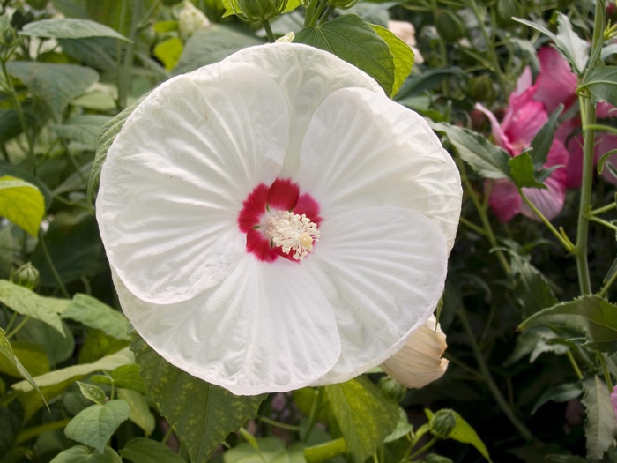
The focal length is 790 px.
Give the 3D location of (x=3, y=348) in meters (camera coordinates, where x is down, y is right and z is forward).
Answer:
(0.06, -0.17, 0.43)

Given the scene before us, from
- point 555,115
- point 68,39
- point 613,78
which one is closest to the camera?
point 613,78

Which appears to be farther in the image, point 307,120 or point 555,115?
point 555,115

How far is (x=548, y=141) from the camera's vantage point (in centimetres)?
71

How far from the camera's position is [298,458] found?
2.03 ft

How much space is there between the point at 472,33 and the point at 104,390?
0.82 meters

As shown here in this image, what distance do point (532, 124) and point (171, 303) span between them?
55 cm

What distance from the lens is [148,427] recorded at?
1.98 ft

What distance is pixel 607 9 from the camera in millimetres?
934

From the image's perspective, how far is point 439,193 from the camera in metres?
0.47

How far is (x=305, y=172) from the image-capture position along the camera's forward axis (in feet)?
1.60

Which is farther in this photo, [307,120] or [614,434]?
[614,434]

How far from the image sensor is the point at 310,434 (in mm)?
736

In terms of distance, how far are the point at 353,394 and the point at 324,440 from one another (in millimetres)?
155

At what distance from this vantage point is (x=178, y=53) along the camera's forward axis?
107 cm

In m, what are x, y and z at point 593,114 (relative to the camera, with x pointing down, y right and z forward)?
(-0.10, 0.23, 0.65)

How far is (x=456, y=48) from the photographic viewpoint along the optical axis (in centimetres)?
105

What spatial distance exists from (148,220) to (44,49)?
0.76 m

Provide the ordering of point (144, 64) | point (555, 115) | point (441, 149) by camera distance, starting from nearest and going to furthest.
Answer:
point (441, 149)
point (555, 115)
point (144, 64)

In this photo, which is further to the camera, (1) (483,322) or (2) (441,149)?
(1) (483,322)

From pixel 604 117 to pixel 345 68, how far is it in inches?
22.0

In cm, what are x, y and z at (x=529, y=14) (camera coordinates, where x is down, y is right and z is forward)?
(-30, 30, 108)

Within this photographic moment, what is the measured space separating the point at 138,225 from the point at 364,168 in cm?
14
